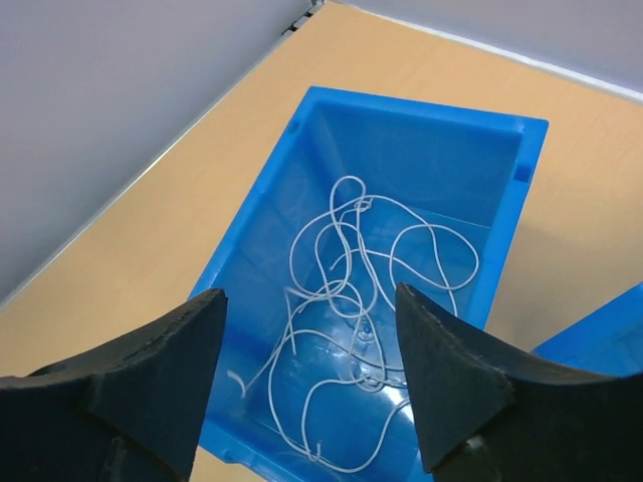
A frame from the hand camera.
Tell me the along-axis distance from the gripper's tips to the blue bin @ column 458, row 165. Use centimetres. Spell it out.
Twelve centimetres.

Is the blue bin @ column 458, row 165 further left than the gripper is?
No.

